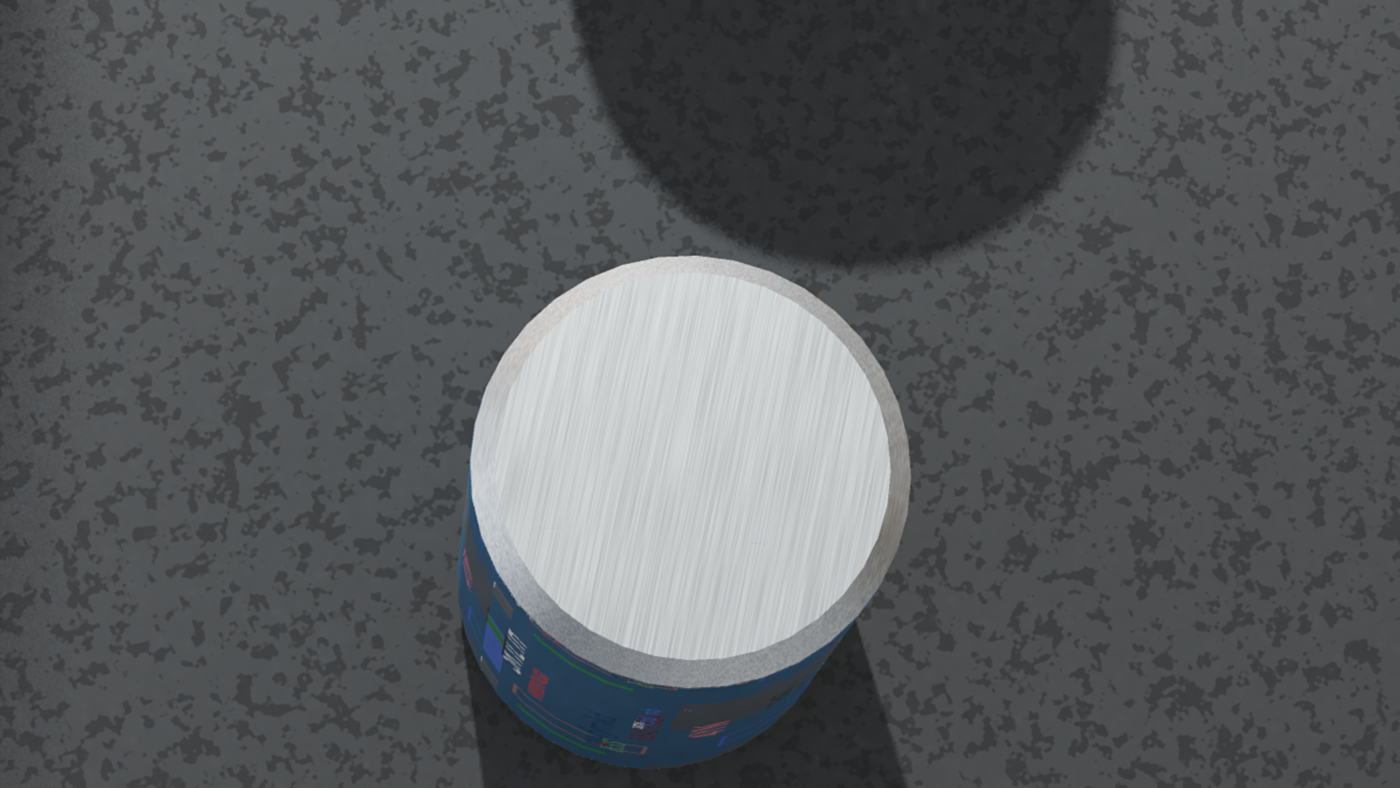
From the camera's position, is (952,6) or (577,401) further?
(952,6)

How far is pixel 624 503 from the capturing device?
630mm

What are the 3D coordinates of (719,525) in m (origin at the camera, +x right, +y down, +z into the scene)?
(0.003, 0.022, 0.630)

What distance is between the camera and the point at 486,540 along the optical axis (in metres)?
0.630

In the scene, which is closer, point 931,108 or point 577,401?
point 577,401

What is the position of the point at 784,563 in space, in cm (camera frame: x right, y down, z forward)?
(1.4, 2.8, 63.0)

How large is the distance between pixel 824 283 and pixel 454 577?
3.72 inches

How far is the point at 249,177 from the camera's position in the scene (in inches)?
29.55

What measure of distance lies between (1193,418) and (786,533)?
15.2 centimetres

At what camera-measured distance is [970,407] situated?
752 millimetres

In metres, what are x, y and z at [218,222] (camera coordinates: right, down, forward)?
(-0.095, -0.034, 0.748)

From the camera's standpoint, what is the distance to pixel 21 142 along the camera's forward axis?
748 millimetres

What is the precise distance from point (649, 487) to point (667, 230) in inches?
5.27

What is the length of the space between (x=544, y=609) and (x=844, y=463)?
56mm

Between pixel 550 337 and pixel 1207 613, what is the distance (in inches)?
6.92

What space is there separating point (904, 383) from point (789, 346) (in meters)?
0.117

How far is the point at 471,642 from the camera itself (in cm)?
72.3

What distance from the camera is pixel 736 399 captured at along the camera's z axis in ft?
2.084

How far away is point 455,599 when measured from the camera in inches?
28.93

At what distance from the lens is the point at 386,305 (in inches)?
29.41

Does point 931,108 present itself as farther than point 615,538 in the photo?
Yes
